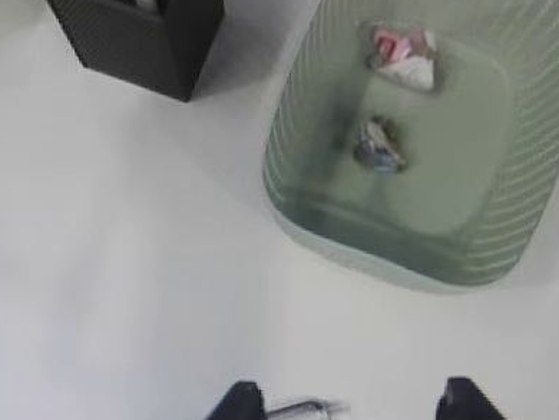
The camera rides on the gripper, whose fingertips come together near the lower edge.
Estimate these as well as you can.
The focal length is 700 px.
Would lining up on the pen seen at 308,414 mean heading right? True or false? false
Tell me how much farther the gripper must advance to line up with the pen seen at 308,414. Measure in centimeters. 24.1 centimetres
Is it an upward or downward move in the gripper's image to point at the pen seen at 308,414? down
